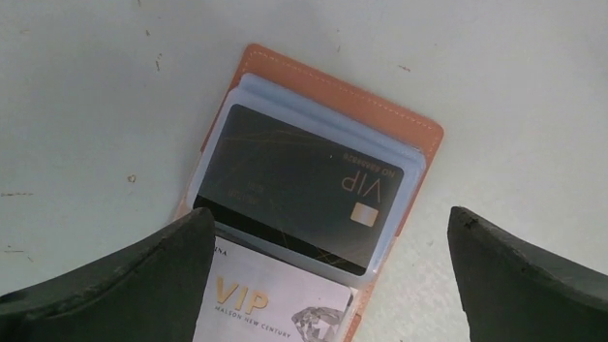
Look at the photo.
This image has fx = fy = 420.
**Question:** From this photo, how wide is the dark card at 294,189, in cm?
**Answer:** 5.3 cm

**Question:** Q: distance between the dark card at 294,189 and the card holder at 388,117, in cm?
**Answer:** 5.7 cm

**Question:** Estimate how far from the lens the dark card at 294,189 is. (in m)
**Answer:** 0.192 m

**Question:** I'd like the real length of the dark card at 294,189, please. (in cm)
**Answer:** 8.5 cm

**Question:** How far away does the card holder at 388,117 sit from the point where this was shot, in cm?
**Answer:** 20.0 cm

